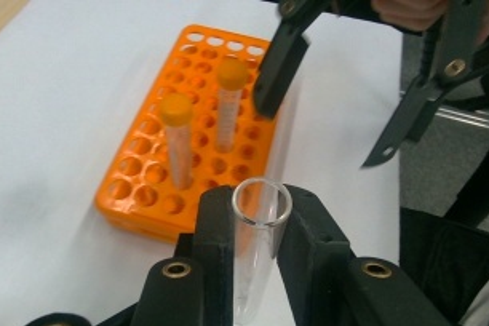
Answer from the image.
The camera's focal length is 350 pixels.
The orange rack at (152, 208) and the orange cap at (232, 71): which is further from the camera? orange rack
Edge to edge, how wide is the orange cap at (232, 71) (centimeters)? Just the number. 1.9
